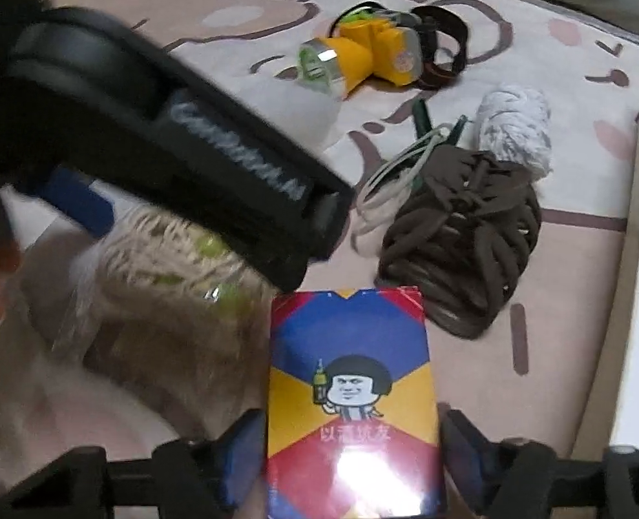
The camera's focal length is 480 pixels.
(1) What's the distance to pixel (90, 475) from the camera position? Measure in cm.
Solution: 7.3 centimetres
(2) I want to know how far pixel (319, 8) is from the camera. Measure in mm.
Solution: 437 millimetres
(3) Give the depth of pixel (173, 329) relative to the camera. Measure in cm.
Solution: 18.6 centimetres
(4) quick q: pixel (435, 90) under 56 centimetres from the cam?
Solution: yep
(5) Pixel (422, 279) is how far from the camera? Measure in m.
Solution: 0.208 metres
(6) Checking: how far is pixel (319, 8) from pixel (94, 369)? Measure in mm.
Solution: 399 millimetres
